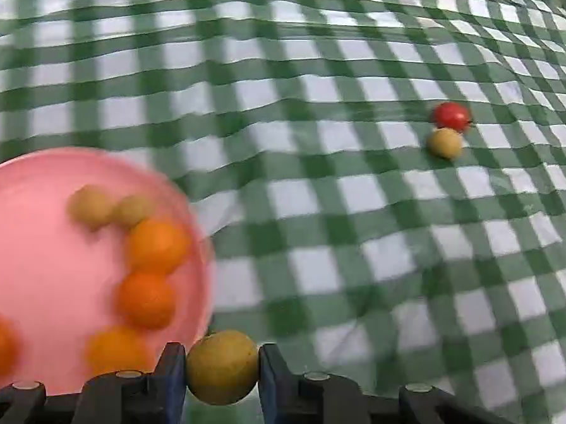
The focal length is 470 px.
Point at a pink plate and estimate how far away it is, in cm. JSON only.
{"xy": [2, 248], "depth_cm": 29.9}
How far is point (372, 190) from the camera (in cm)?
36.1
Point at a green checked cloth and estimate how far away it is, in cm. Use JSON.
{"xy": [252, 12], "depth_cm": 44.9}
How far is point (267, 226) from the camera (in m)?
0.332
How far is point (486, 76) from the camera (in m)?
0.456
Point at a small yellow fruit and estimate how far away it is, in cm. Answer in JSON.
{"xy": [223, 359], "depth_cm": 13.1}
